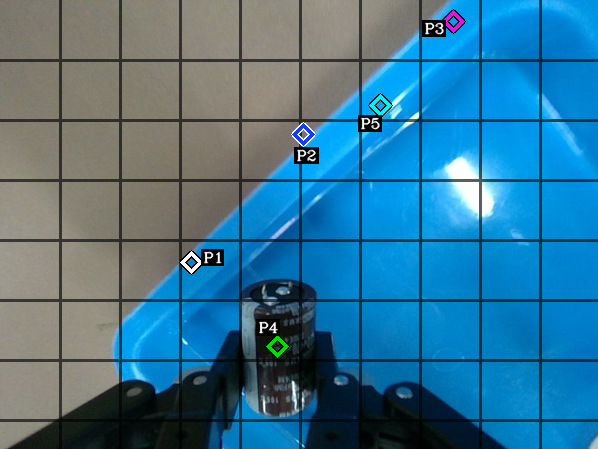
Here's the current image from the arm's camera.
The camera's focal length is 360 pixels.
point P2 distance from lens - 16.7 cm
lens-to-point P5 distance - 12.9 cm
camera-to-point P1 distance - 15.7 cm
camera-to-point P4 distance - 13.1 cm
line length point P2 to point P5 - 4.7 cm
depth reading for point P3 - 11.8 cm
